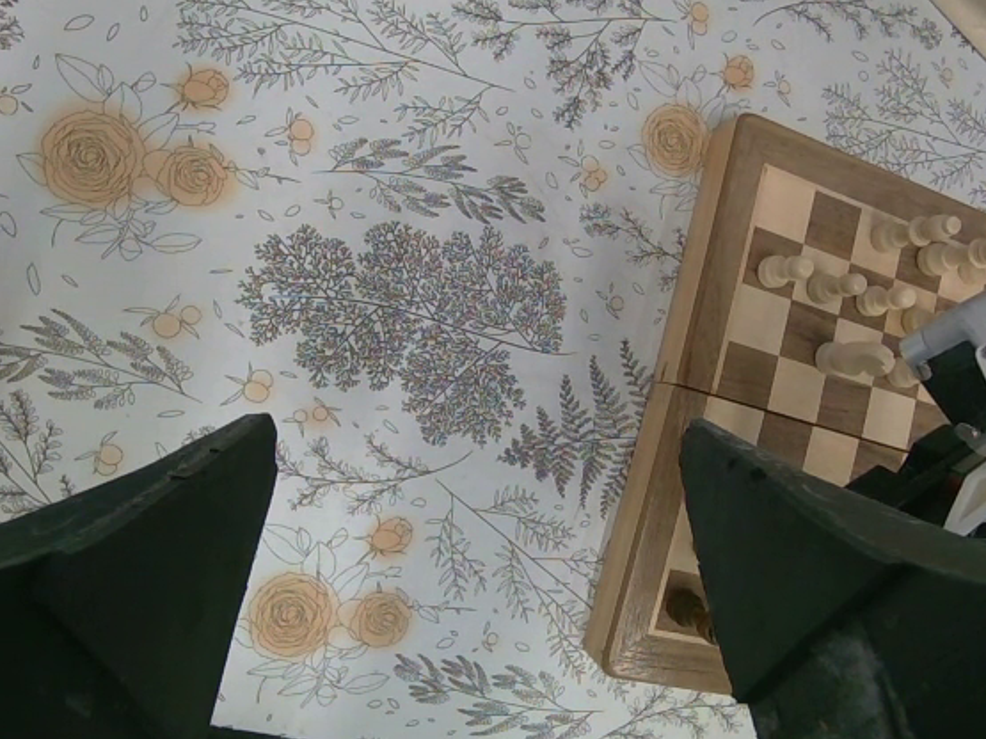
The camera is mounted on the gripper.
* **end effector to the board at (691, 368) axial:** 5.0 in
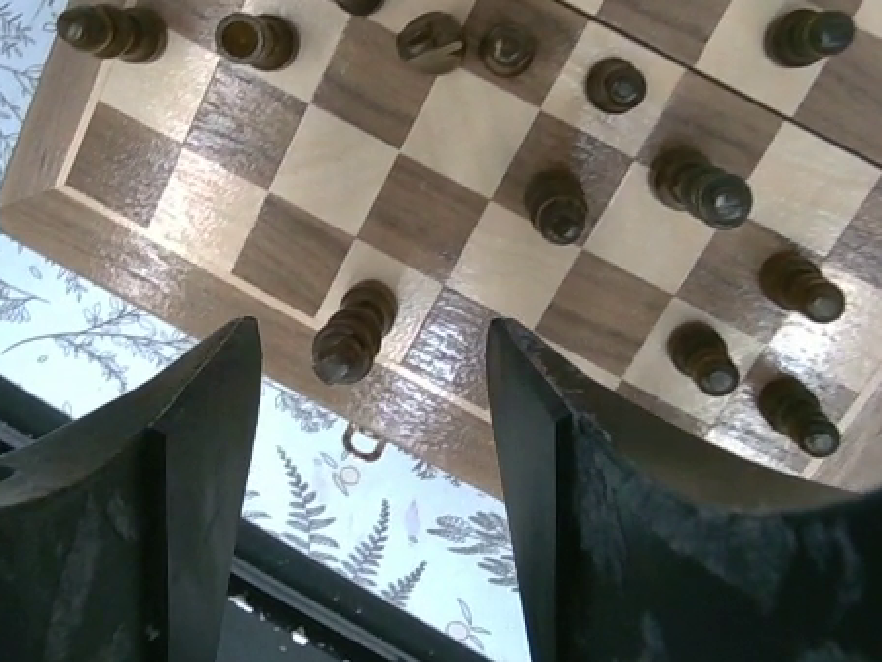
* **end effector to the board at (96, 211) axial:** 3.4 in
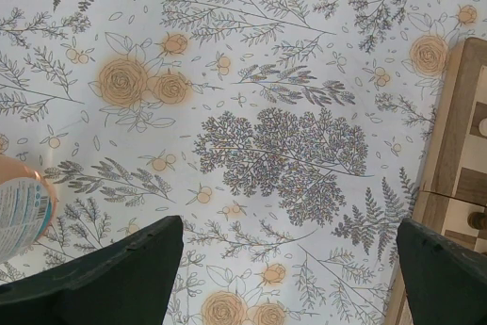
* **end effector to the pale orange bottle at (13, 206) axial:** 2.5 in
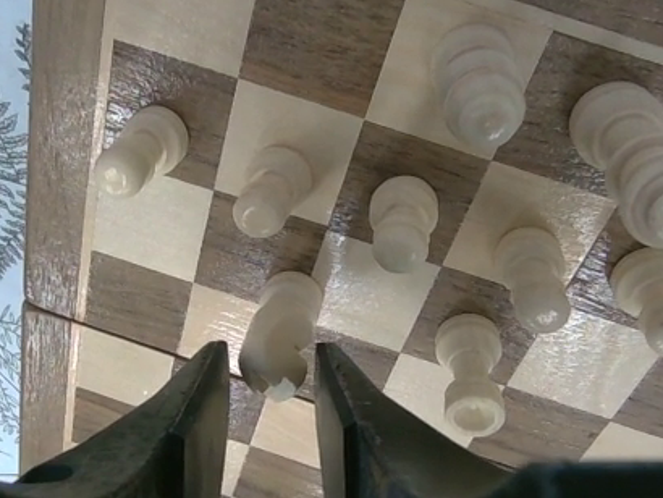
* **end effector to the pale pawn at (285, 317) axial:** 0.4 in
